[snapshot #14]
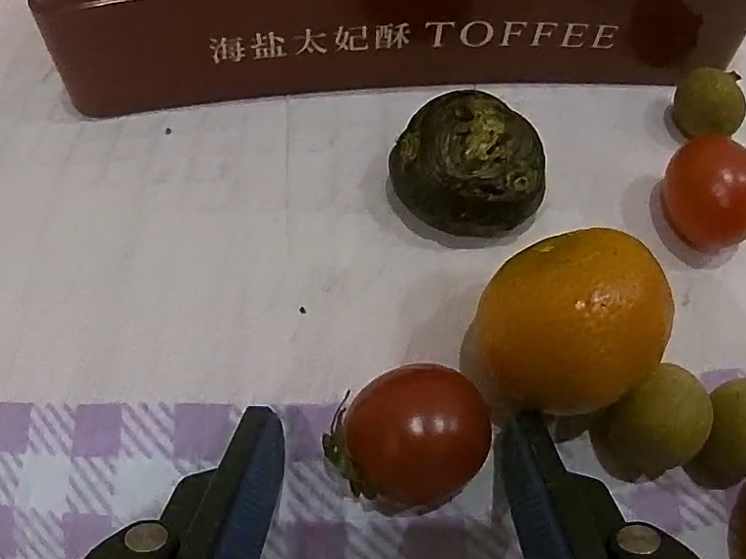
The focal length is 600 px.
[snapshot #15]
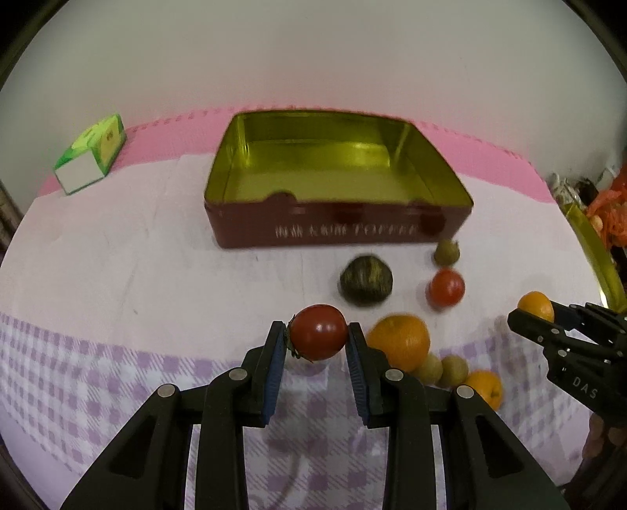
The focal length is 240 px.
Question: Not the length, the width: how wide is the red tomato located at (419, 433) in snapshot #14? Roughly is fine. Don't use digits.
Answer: Three centimetres.

